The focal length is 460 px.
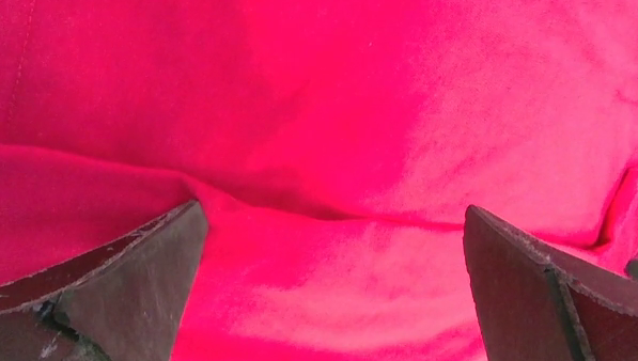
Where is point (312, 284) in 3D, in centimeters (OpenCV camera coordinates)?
(-0.3, 4.3, 19.4)

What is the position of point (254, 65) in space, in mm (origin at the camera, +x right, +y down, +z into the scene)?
(-21, -37, 147)

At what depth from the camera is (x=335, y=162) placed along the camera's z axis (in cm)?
17.8

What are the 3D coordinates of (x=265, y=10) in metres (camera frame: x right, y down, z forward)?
(-0.017, -0.053, 0.142)

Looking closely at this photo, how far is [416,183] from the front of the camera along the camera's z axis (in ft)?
0.669

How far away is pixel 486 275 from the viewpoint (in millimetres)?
126

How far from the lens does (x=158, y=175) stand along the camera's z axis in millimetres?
143

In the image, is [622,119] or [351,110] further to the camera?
[622,119]

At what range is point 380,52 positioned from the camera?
0.553 feet

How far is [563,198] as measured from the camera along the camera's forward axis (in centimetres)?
27.6

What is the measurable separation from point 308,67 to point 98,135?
69 millimetres

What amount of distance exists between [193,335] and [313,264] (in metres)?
0.053

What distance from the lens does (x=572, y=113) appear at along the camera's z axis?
24.7 centimetres

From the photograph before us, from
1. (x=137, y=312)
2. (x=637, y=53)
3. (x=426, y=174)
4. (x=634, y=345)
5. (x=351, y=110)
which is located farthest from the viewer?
(x=637, y=53)

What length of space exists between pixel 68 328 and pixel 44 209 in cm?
7.0

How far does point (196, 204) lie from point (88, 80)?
4.7cm

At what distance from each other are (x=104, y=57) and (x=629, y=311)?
13.2cm

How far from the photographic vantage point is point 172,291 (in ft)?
0.414

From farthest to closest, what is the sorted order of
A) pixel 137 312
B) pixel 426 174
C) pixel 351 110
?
pixel 426 174 > pixel 351 110 > pixel 137 312

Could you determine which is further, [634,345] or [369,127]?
[369,127]

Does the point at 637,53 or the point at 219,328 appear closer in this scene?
the point at 219,328

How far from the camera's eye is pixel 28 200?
0.130 m
